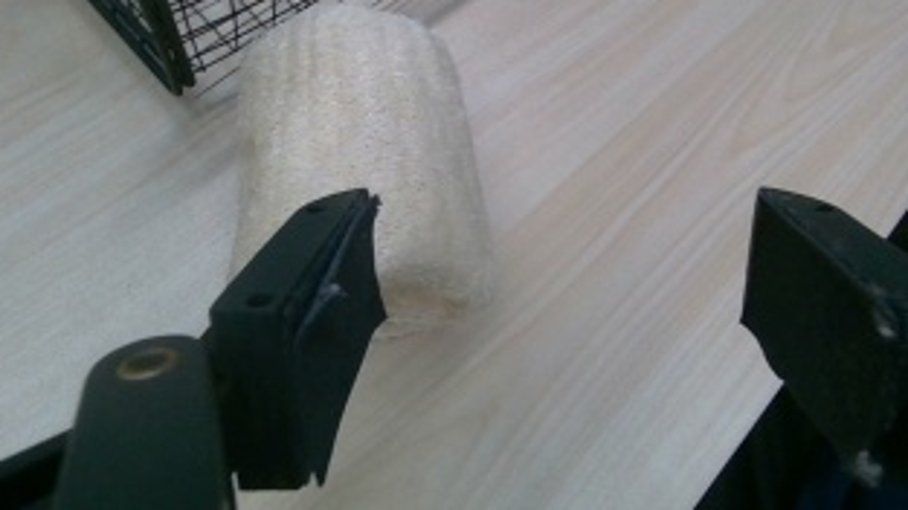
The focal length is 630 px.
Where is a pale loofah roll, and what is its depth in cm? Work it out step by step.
Location: (355, 120)
Edges: (243, 165), (477, 175)
Size in pixels = sqrt((477 - 243)^2 + (175 - 165)^2) = 234 px
Actual size ≈ 5.7 cm
Depth = focal length * actual size / size in pixels = 630 * 5.7 / 234 = 15.3 cm
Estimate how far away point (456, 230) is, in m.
0.146
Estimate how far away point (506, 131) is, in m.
0.227
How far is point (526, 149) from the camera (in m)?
0.227
